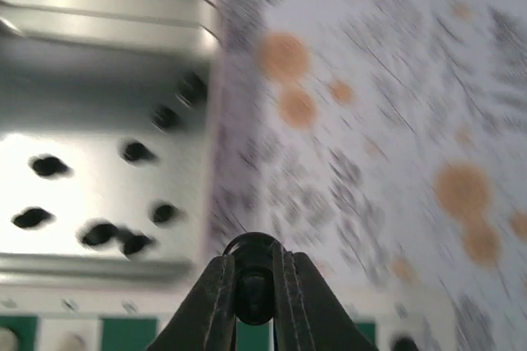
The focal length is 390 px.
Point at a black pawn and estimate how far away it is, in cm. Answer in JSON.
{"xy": [37, 216], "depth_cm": 24.8}
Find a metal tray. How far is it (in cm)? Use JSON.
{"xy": [41, 57], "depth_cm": 26.9}
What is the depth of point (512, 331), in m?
0.277
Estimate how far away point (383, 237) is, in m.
0.279
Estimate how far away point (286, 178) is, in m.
0.279
